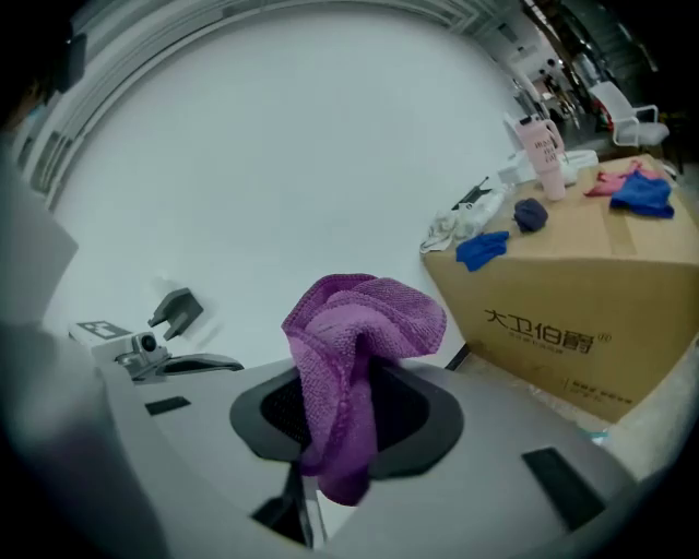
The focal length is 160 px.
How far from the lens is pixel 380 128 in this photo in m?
0.522

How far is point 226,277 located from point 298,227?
0.277 metres

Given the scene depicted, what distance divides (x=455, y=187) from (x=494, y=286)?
52.0 cm

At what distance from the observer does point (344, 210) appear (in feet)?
1.701

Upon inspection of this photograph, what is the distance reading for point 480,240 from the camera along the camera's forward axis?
1.247ft

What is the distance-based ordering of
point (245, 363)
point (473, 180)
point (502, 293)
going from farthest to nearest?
point (473, 180) → point (245, 363) → point (502, 293)

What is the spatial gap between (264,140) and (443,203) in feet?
2.388

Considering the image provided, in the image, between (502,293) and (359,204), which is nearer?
(502,293)

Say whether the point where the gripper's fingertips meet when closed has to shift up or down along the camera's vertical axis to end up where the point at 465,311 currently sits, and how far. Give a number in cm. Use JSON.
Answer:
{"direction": "down", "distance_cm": 8.6}

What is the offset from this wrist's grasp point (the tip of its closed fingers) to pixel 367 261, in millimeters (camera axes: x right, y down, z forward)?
(59, -102, 448)

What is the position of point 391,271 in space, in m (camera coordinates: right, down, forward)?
(0.141, -0.016, 0.581)

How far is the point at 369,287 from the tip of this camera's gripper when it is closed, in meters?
0.049

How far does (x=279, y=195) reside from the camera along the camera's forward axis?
46.1cm

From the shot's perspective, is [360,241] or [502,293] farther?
[360,241]

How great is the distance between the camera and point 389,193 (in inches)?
21.82

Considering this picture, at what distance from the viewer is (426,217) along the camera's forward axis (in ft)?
1.970

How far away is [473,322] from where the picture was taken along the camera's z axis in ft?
1.805

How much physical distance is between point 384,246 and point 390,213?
122mm

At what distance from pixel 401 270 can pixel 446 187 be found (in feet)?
1.431

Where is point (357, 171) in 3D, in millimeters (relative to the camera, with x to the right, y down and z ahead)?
(19, -362, 518)

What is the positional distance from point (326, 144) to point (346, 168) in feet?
0.383

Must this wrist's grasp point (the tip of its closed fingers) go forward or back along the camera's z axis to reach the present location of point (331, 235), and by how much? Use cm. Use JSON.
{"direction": "forward", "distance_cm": 40.8}

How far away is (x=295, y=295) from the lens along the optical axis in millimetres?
502

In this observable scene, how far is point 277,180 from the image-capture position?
45.4 cm

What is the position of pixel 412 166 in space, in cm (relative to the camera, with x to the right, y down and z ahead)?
(24.1, -43.9, 56.9)

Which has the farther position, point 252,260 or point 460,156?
point 460,156

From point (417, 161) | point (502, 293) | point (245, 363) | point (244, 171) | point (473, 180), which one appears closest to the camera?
point (502, 293)
